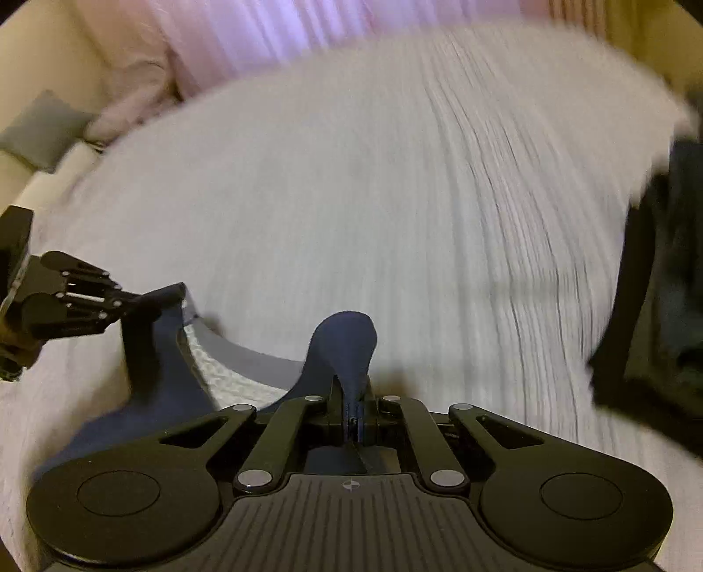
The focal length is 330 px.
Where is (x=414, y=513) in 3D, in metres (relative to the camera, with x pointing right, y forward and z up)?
(0.010, 0.047, -0.036)

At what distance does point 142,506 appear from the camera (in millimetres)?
40

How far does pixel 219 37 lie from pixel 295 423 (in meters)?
1.586

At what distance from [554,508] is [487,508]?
13 millimetres

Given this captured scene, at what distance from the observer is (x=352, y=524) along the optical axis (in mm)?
45

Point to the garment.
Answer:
[167, 378]

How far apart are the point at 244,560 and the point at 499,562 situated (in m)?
0.038

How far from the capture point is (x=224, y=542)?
0.123 ft

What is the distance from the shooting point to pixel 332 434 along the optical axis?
9.1 centimetres

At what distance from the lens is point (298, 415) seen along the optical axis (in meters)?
0.086

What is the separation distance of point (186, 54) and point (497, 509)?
5.839 ft

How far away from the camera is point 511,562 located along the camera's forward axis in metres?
0.033

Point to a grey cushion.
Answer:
(44, 128)

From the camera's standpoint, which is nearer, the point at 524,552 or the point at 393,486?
the point at 524,552

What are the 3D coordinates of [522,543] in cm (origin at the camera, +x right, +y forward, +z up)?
(2.6, 3.6, -3.7)

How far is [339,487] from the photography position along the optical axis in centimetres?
5.5

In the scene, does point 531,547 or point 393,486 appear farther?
point 393,486

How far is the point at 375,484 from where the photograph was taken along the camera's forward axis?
5.6cm
